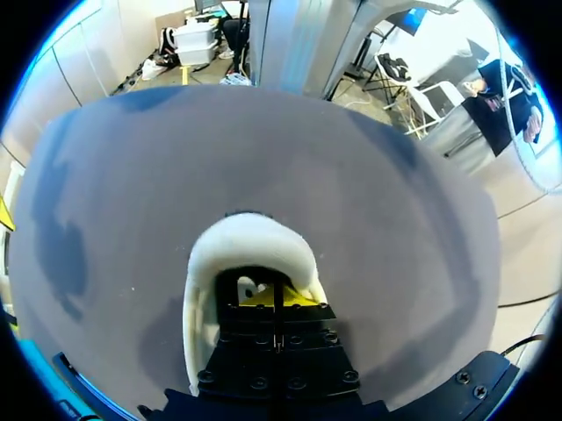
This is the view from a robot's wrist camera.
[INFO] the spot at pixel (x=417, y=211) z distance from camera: 8.6 in
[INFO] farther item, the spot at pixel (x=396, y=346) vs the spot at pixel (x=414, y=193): The spot at pixel (x=414, y=193)
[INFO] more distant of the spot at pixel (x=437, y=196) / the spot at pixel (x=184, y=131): The spot at pixel (x=437, y=196)
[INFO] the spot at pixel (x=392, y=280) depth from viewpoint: 7.2 in
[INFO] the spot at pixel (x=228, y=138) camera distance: 8.1 in
